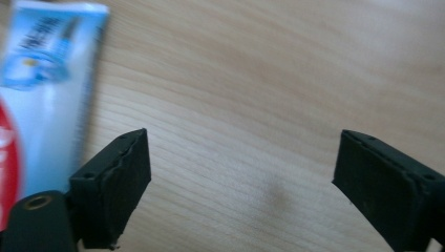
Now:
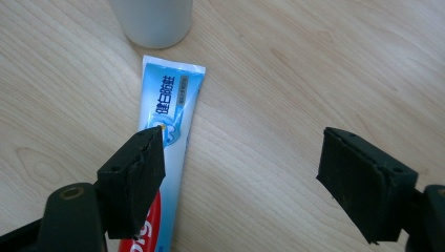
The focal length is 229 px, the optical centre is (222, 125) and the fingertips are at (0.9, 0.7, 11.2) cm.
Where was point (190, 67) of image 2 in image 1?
[84, 8]
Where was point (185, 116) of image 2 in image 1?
[75, 52]
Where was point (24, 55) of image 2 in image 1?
out of view
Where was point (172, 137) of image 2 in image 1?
[52, 75]
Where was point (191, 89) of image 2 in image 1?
[86, 26]
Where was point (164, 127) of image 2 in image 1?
[37, 63]
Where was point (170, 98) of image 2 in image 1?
[50, 34]
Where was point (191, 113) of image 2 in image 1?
[90, 54]
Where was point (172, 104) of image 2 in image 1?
[53, 39]
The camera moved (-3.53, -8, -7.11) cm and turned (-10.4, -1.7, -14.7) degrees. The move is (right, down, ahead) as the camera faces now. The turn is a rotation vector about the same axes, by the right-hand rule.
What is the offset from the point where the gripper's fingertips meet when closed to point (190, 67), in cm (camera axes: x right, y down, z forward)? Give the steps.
In image 1: (84, 8)
Lens distortion: small
Corrected for the turn = (84, 8) rotated by (10.4, 1.7, 14.7) degrees = (119, -84)
Shift in y = -84 - 67 = -151 px
Pixels from centre = -84 - 125 = -209 px
Depth = (focal length · move down - pixels from centre · move ahead) / shift = (229 · (-8) - (-209) · (-7.11)) / (-151) = (-1832 - 1485.99) / (-151) = -3317.99 / (-151) = 22.0 cm
Right of the camera = (x - centre x) · depth / focal length = (190 - 222) · 22.0 / 229 = -3.1 cm
Down from the camera = (y - centre y) · depth / focal length = (67 - 125) · 22.0 / 229 = -5.6 cm
From the fingertips = (right, down, depth) - fingertips = (-3.1, -5.6, 22.0) - (0.9, 0.7, 11.2) = (-4.0, -6.3, 10.8) cm
Between the fingers? no
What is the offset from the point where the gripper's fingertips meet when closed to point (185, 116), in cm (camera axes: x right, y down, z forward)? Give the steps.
In image 1: (75, 52)
Lens distortion: small
Corrected for the turn = (75, 52) rotated by (10.4, 1.7, 14.7) degrees = (102, -33)
Shift in y = -33 - 116 = -149 px
Pixels from centre = -33 - 125 = -158 px
Depth = (focal length · move down - pixels from centre · move ahead) / shift = (229 · (-8) - (-158) · (-7.11)) / (-149) = (-1832 - 1123.38) / (-149) = -2955.38 / (-149) = 19.8 cm
Right of the camera = (x - centre x) · depth / focal length = (185 - 222) · 19.8 / 229 = -3.2 cm
Down from the camera = (y - centre y) · depth / focal length = (116 - 125) · 19.8 / 229 = -0.8 cm
From the fingertips = (right, down, depth) - fingertips = (-3.2, -0.8, 19.8) - (0.9, 0.7, 11.2) = (-4.1, -1.5, 8.6) cm
Between the fingers? no
